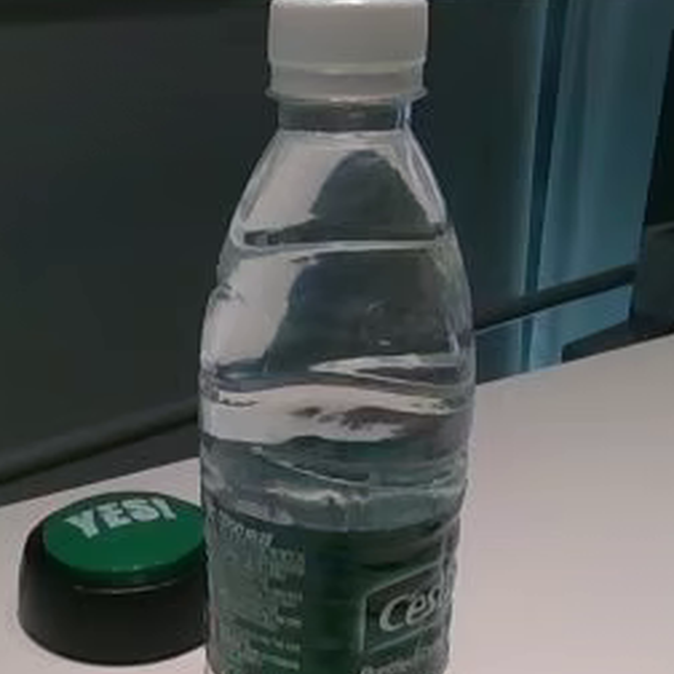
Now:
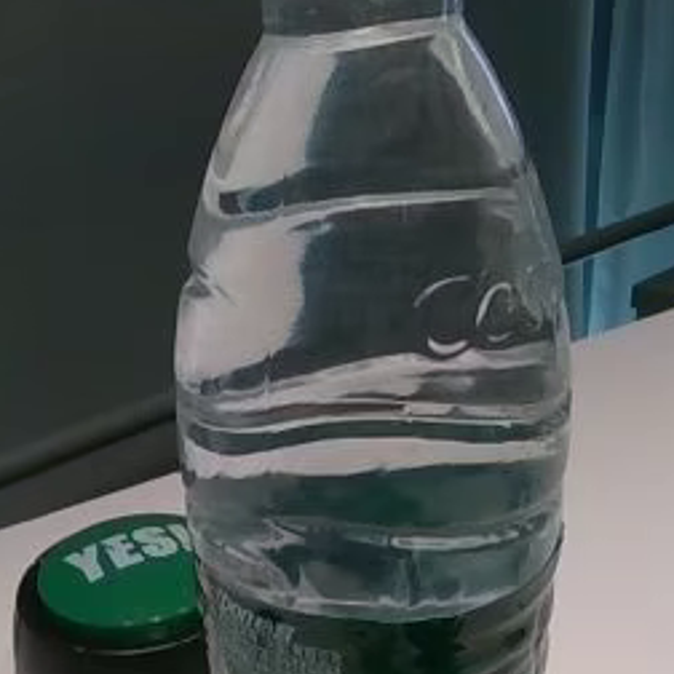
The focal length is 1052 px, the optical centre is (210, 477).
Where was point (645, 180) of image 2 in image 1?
[582, 250]
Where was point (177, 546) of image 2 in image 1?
[159, 514]
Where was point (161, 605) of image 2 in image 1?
[144, 558]
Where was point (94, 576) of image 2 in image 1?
[91, 533]
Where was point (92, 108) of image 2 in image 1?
[81, 154]
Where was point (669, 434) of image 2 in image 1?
[568, 457]
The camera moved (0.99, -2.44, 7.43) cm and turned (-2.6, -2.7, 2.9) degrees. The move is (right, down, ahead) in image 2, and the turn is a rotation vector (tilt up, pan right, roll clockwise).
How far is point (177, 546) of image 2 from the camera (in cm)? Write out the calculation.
Match in image 1: (159, 514)
Lens distortion: small
Without the rotation = (159, 514) rotated by (2.6, 2.7, -2.9) degrees = (209, 468)
Disparity in y = 468 − 546 = -78 px
Pixels from centre = 468 − 477 = -9 px
Depth = (focal length × move down − pixels from centre × move ahead) ÷ disparity = (1052 × (-2.44) − (-9) × 7.43) ÷ (-78) = (-2566.88 − (-66.87)) ÷ (-78) = -2500.01 ÷ (-78) = 32.1 cm
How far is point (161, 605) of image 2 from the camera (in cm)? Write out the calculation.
Match in image 1: (144, 558)
Lens distortion: small
Without the rotation = (144, 558) rotated by (2.6, 2.7, -2.9) degrees = (197, 512)
Disparity in y = 512 − 605 = -93 px
Pixels from centre = 512 − 477 = 35 px
Depth = (focal length × move down − pixels from centre × move ahead) ÷ disparity = (1052 × (-2.44) − 35 × 7.43) ÷ (-93) = (-2566.88 − 260.05) ÷ (-93) = -2826.93 ÷ (-93) = 30.4 cm
